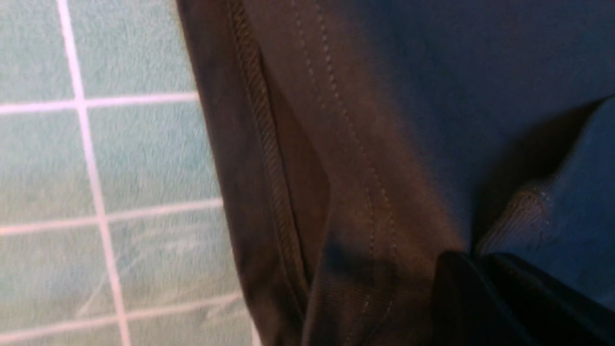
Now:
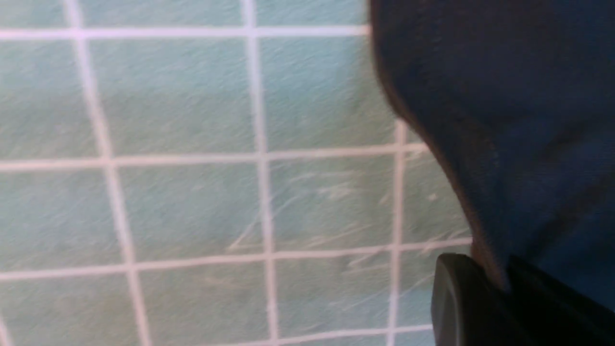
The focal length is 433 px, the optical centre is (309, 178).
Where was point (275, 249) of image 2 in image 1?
[127, 309]
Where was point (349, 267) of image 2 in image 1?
[207, 318]
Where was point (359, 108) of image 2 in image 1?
[195, 167]
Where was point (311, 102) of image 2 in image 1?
[148, 163]
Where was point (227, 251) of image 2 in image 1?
[75, 316]
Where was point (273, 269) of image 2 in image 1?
[127, 329]
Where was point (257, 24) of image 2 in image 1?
[87, 96]
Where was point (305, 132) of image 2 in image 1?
[145, 192]
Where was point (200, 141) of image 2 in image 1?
[36, 208]
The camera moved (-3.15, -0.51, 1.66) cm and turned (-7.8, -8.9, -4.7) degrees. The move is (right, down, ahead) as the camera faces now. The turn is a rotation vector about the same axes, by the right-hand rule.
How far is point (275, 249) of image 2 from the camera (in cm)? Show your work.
Match in image 1: (127, 309)
Lens distortion: small
Corrected for the turn = (127, 309) rotated by (7.8, 8.9, 4.7) degrees = (199, 231)
Parallax in x = 199 − 275 = -76 px
Pixels from centre = 199 − 309 = -110 px
Depth = (focal length × move right − pixels from centre × move ahead) / parallax = (433 × (-3.15) − (-110) × 1.66) / (-76) = (-1363.95 − (-182.6)) / (-76) = -1181.35 / (-76) = 15.5 cm
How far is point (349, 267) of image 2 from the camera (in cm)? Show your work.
Match in image 1: (207, 318)
Lens distortion: small
Corrected for the turn = (207, 318) rotated by (7.8, 8.9, 4.7) degrees = (270, 247)
Parallax in x = 270 − 349 = -79 px
Pixels from centre = 270 − 309 = -39 px
Depth = (focal length × move right − pixels from centre × move ahead) / parallax = (433 × (-3.15) − (-39) × 1.66) / (-79) = (-1363.95 − (-64.74)) / (-79) = -1299.21 / (-79) = 16.4 cm
